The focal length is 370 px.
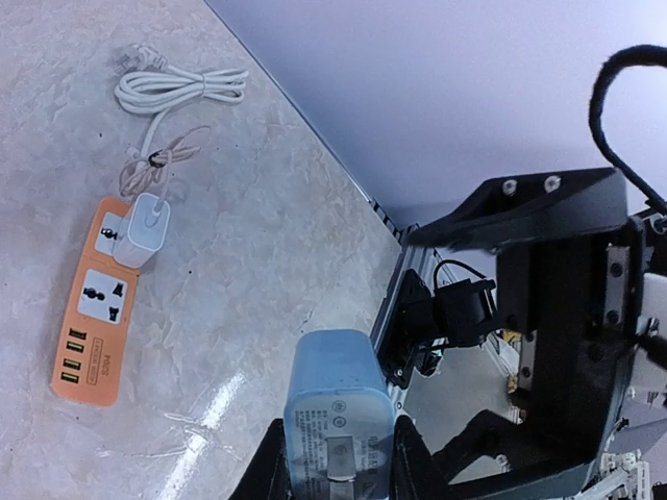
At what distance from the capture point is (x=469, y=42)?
0.45 m

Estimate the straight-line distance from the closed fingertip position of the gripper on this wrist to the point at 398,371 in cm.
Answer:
41.2

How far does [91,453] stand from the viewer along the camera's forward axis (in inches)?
8.02

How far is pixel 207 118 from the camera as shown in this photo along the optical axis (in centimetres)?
39.7

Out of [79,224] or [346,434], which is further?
[79,224]

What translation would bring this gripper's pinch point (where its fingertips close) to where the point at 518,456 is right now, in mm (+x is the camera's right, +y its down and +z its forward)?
(84, 44, 43)

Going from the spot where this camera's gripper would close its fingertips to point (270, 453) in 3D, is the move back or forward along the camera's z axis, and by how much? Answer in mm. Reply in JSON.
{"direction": "back", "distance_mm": 18}

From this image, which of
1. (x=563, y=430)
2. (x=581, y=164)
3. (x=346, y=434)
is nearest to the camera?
(x=346, y=434)

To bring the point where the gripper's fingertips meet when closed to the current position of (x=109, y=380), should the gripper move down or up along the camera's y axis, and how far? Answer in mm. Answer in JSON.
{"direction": "down", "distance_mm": 40}

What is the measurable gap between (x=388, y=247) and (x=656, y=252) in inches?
18.86

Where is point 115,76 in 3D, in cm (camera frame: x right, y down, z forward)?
(-23.4, -18.6, 31.4)

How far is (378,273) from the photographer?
550 mm

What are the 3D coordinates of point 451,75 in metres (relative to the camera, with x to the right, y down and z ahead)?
(0.176, -0.263, 0.492)

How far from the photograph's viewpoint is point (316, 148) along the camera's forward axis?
535mm

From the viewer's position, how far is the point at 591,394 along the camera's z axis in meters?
0.12

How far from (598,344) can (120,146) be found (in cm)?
38.8

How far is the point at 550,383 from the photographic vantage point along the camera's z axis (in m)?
0.14

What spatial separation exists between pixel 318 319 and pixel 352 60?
1.301ft

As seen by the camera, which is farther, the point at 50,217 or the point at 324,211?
the point at 324,211

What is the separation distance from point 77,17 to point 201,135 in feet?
0.72

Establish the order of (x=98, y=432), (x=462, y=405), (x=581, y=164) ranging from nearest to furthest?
1. (x=98, y=432)
2. (x=581, y=164)
3. (x=462, y=405)

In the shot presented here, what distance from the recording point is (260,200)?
1.377 ft

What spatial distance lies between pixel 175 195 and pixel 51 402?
0.22 m

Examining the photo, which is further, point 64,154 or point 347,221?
point 347,221

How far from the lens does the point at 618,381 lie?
0.11 m

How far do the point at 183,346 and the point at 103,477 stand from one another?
0.443 feet

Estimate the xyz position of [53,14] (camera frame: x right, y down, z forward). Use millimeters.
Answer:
(-312, -263, 263)
